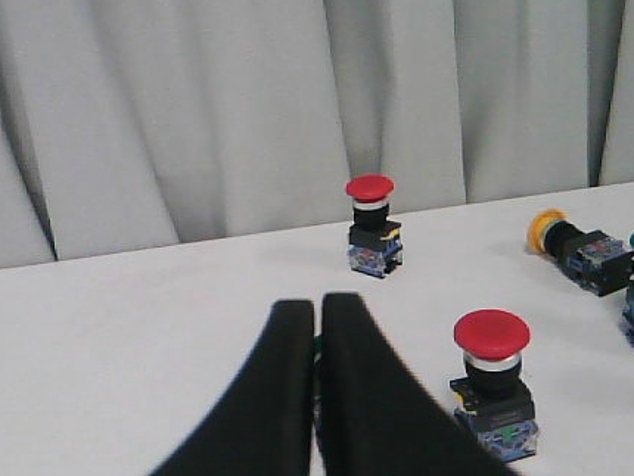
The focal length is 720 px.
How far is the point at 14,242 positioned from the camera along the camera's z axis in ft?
2.273

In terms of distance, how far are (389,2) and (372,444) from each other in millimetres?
552

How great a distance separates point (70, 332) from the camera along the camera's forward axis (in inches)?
23.08

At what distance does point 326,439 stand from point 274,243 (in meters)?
0.571

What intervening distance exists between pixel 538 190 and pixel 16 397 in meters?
0.481

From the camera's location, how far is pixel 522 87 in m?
0.636

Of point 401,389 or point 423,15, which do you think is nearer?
point 401,389

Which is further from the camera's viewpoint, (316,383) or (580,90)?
(580,90)

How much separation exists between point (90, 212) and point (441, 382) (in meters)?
0.376

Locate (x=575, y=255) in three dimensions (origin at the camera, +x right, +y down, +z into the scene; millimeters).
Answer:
(191, 13, 535)

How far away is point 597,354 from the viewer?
0.472 metres

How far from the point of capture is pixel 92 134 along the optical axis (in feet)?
2.096

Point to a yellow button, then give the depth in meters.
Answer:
[572,246], 0.537 meters

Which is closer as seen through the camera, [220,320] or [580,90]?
[220,320]

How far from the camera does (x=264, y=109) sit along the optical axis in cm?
63.8

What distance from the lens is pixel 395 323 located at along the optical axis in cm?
53.4

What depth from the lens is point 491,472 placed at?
7.2 centimetres

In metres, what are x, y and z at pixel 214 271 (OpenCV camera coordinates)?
(-0.089, 0.029, 0.641)
